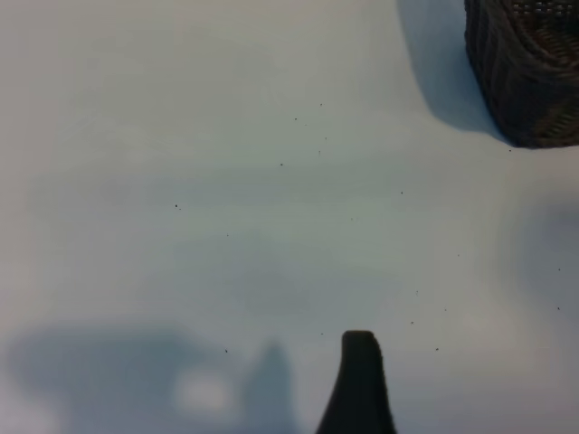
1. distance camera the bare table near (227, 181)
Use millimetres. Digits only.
297
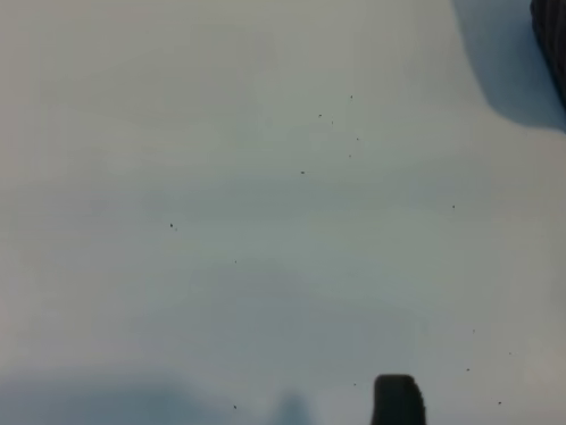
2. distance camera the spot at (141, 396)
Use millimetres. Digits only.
255
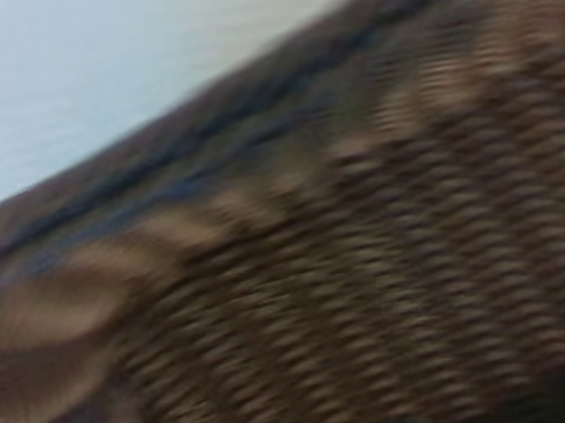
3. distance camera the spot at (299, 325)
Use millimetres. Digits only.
221
